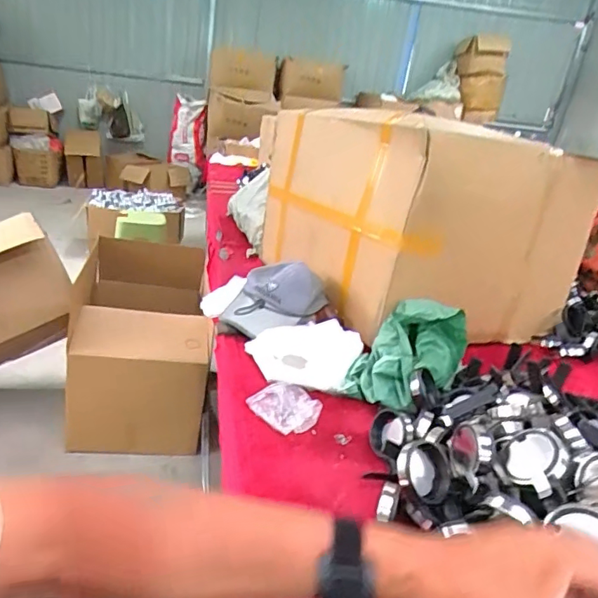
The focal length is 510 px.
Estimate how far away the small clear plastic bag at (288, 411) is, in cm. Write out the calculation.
Edges: (261, 389), (312, 427)
Physical size ≈ 10.1 cm
Size in the image = √((312 - 261)² + (427 - 389)²) = 64 px
Depth = focal length × physical size / size in the image = 510 × 10.1 / 64 = 80.5 cm
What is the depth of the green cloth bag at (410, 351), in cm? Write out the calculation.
Edges: (428, 299), (391, 409)
Physical size ≈ 20.7 cm
Size in the image = √((428 - 391)² + (409 - 299)²) = 116 px
Depth = focal length × physical size / size in the image = 510 × 20.7 / 116 = 91.0 cm
